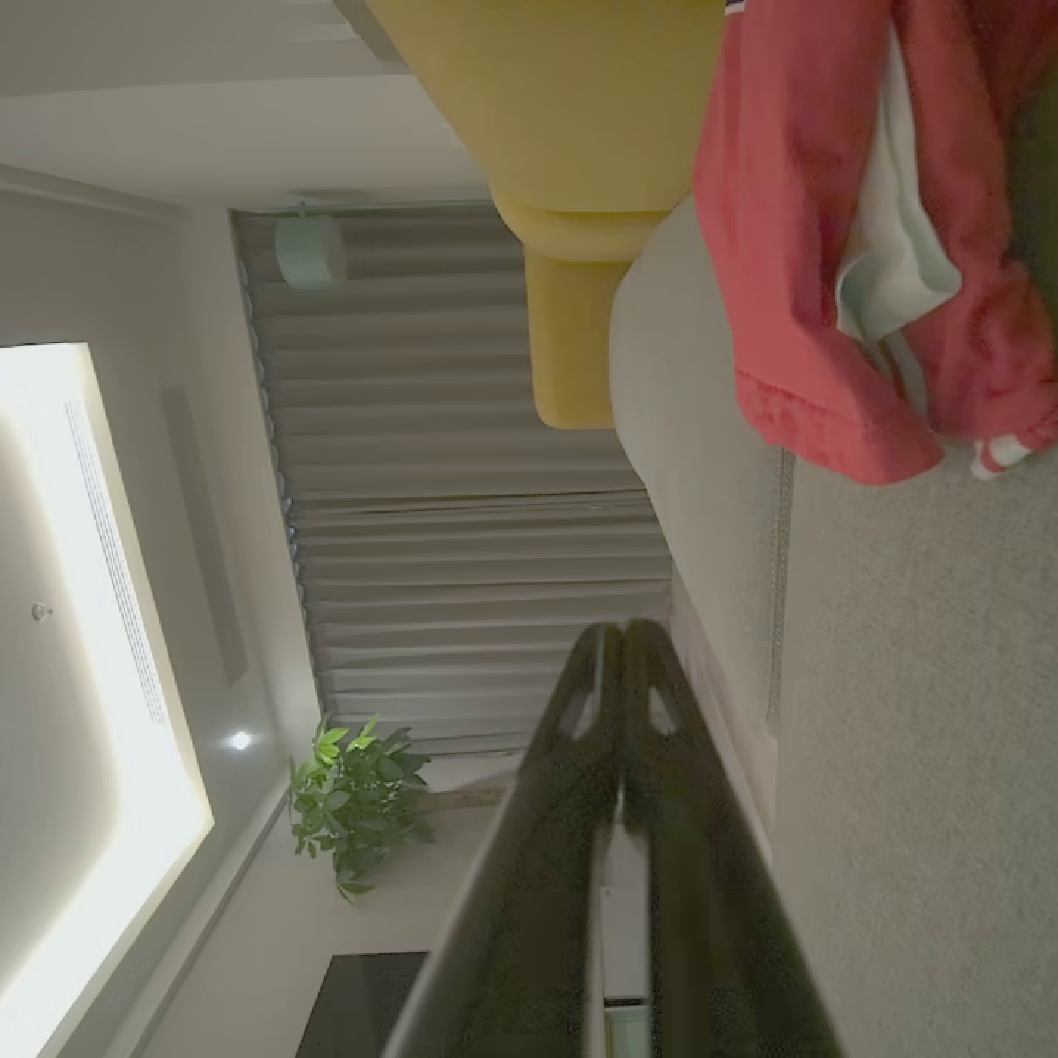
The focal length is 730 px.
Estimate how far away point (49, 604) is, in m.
2.621
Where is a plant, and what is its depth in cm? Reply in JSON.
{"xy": [357, 800], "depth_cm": 334.8}
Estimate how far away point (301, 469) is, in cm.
373.2
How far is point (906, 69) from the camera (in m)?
0.151
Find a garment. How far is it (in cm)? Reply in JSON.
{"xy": [836, 220], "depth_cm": 16.8}
